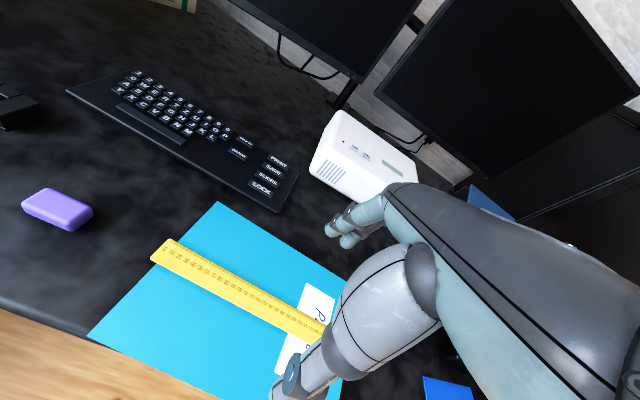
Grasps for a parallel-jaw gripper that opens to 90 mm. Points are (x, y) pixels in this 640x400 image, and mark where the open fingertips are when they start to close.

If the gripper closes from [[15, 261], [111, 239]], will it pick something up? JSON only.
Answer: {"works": false, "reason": "misses"}

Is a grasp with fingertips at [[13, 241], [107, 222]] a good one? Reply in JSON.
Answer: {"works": false, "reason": "slips"}

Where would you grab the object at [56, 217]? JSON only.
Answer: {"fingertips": [[36, 230], [83, 197]]}

